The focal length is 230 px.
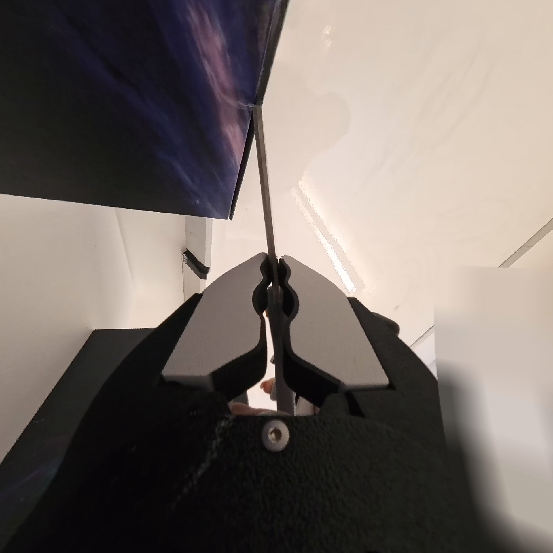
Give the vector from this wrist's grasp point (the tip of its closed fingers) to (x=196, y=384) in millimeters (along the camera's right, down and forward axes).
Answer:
(-21, 40, -80)

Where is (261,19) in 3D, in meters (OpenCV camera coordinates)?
(-0.004, -0.069, 0.062)

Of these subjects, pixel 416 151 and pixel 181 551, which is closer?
pixel 181 551

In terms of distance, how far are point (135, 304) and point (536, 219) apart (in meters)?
1.34

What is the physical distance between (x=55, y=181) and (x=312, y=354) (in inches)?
6.81

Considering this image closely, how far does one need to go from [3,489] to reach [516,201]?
3.967 ft

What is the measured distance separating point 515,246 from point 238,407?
1.18 m

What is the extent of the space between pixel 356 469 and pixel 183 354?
5.2 centimetres

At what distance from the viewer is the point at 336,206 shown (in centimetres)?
61.2

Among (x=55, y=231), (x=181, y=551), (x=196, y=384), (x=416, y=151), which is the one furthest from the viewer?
(x=416, y=151)

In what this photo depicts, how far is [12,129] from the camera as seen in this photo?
9.8cm

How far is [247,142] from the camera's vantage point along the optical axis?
0.346 feet

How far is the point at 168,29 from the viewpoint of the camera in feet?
0.21

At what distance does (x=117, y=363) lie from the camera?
15.05 inches

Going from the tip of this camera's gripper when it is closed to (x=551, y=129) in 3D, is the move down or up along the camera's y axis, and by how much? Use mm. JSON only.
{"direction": "up", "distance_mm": 354}

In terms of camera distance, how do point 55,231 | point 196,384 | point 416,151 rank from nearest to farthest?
point 196,384 < point 55,231 < point 416,151

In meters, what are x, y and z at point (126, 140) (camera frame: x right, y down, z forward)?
(-0.068, -0.061, 0.105)

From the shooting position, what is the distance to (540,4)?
40.5cm

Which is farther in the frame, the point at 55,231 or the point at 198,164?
the point at 55,231

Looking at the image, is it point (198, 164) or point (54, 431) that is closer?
point (198, 164)

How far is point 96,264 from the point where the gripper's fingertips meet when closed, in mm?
450

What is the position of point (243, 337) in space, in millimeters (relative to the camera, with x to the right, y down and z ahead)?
(-11, 20, 76)

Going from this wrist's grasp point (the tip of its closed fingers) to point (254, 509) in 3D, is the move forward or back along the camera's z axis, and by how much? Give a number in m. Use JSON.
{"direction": "back", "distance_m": 0.103}

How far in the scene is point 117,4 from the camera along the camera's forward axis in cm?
5.9

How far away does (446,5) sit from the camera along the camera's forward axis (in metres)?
0.38

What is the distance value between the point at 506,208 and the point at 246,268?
989 mm

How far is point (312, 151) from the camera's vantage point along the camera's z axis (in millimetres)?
507
